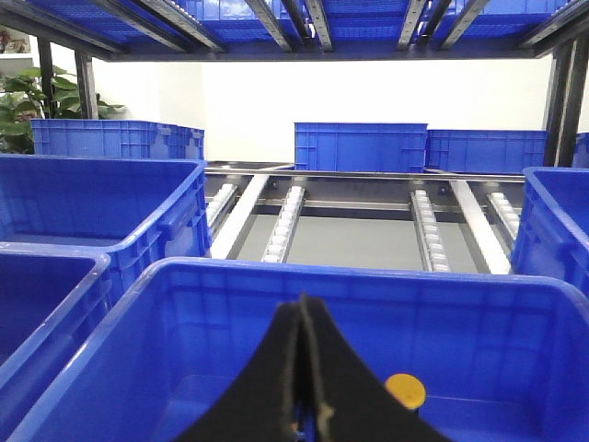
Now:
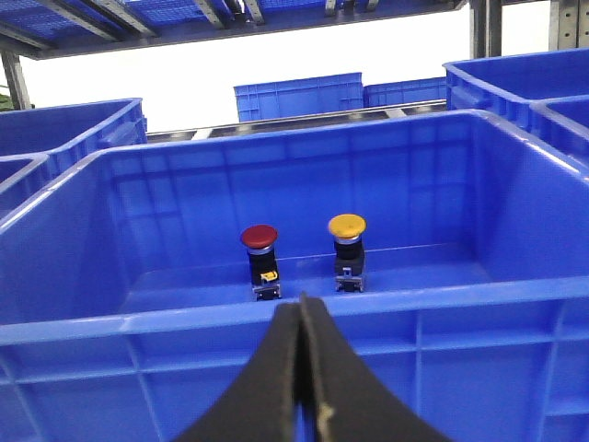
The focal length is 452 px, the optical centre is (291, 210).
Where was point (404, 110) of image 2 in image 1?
[470, 185]
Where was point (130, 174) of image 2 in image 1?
[187, 286]
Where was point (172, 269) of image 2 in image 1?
[214, 376]
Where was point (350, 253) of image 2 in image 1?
hidden
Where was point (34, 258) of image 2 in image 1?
[84, 414]
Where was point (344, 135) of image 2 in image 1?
[414, 285]
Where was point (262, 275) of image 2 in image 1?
hidden
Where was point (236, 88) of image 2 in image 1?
[296, 124]
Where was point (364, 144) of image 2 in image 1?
[434, 296]
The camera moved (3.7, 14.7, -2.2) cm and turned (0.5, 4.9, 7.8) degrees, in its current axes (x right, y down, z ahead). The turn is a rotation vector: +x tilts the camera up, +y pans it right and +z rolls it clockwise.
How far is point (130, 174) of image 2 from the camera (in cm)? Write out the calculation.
Match in image 1: (187, 286)
Lens distortion: small
Without the rotation = (187, 286) rotated by (-0.5, -4.9, -7.8) degrees = (157, 308)
Disparity in y = 308 - 174 = 134 px
Pixels from centre = 308 - 210 = 98 px
Depth = (focal length × move down - pixels from centre × move ahead) / disparity = (452 × 14.7 - 98 × (-2.2)) / 134 = (6644.4 - (-215.6)) / 134 = 6860 / 134 = 51.2 cm
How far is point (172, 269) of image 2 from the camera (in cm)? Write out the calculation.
Match in image 1: (214, 376)
Lens distortion: small
Without the rotation = (214, 376) rotated by (-0.5, -4.9, -7.8) degrees = (198, 395)
Disparity in y = 395 - 269 = 126 px
Pixels from centre = 395 - 210 = 185 px
Depth = (focal length × move down - pixels from centre × move ahead) / disparity = (452 × 14.7 - 185 × (-2.2)) / 126 = (6644.4 - (-407)) / 126 = 7051.4 / 126 = 56.0 cm
